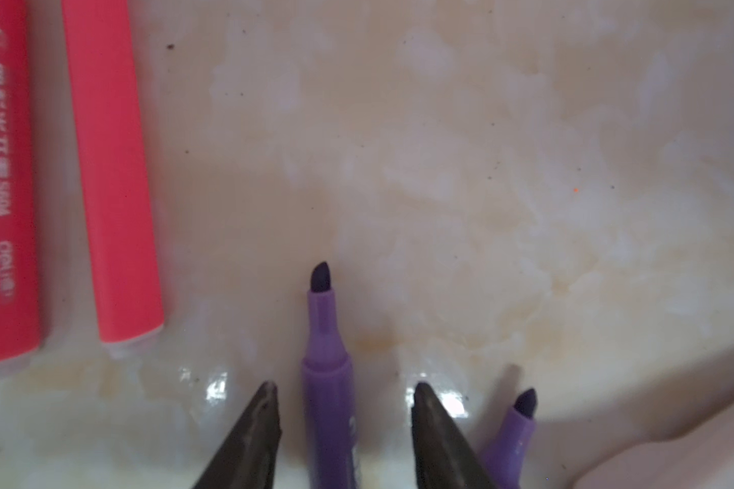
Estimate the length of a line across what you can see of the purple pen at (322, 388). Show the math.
Actual size ≈ 1.4 cm
Endpoints: (304, 390), (353, 386)
Size in pixels = √((353 − 304)² + (390 − 386)²) = 49 px
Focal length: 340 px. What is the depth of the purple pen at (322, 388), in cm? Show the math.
Depth = focal length × actual size ÷ size in pixels = 340 × 1.4 ÷ 49 = 9.7 cm
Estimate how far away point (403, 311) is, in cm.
10.7
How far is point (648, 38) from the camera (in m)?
0.111
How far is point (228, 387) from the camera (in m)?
0.103
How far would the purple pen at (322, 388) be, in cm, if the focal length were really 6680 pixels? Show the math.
Depth = focal length × actual size ÷ size in pixels = 6680 × 1.4 ÷ 49 = 190.9 cm
